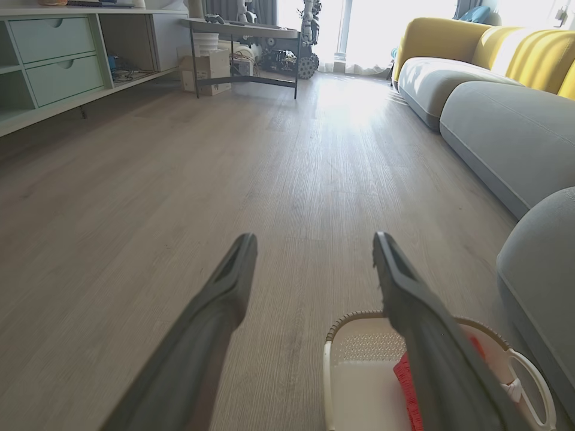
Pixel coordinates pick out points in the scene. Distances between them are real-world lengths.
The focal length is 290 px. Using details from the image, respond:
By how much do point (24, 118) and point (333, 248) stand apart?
122.4cm

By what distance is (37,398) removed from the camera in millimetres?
524

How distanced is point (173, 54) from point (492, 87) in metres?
1.95

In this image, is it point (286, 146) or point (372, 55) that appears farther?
point (372, 55)

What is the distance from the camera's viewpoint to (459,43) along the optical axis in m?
2.35

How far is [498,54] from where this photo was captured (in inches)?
77.20

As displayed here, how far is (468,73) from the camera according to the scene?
1579 mm

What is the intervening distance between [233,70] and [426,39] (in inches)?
68.62

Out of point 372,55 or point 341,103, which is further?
point 372,55

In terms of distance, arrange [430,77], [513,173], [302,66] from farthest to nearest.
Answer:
[302,66], [430,77], [513,173]

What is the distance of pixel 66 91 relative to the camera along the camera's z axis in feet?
4.27

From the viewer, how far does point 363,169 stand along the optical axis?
50.99 inches

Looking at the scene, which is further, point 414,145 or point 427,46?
point 427,46

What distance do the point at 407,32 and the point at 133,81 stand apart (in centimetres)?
227.6

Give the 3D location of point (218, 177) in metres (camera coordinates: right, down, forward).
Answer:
(-0.265, -0.149, 1.177)

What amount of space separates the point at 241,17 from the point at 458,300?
10.548 ft

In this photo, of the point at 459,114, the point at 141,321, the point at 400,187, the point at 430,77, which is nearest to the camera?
the point at 141,321

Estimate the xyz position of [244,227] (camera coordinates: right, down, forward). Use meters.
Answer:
(-0.129, 0.037, 0.920)

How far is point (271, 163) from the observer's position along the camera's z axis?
131.0cm

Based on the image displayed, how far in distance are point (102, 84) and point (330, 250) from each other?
4.656 feet

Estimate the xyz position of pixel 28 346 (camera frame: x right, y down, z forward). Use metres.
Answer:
(-0.495, 0.251, 0.602)

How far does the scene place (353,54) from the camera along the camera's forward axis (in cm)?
346.2

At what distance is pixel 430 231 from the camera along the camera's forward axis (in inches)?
36.38
